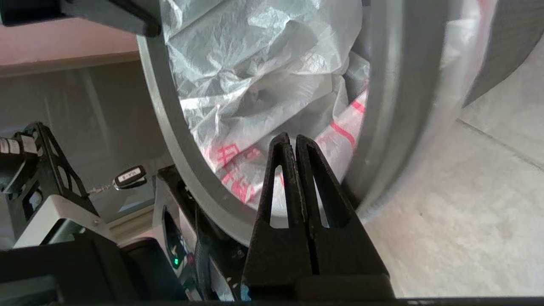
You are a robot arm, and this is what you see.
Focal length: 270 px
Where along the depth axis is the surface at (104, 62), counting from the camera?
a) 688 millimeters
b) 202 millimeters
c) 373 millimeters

a) 688 millimeters

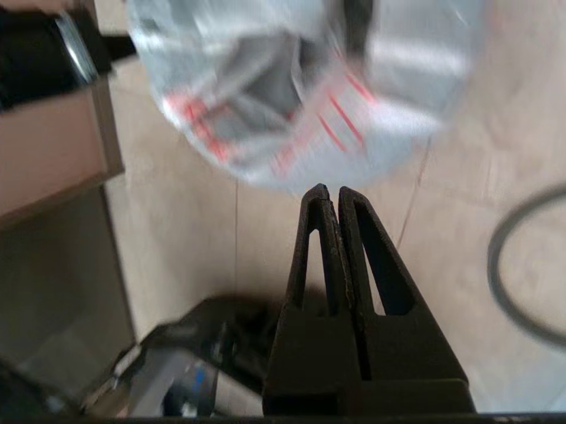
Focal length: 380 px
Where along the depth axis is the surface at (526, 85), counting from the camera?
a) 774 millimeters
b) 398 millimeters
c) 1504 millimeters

b) 398 millimeters

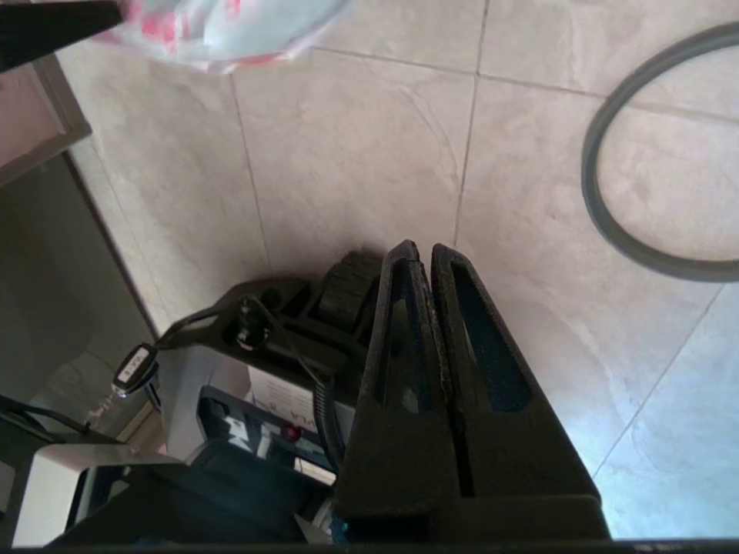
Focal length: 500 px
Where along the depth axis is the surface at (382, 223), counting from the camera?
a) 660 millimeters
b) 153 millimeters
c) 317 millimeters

a) 660 millimeters

